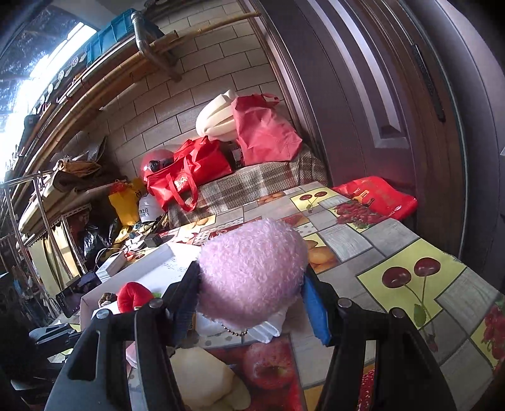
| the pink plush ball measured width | 55 millimeters |
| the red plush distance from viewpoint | 247 millimeters |
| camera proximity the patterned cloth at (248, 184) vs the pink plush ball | the pink plush ball |
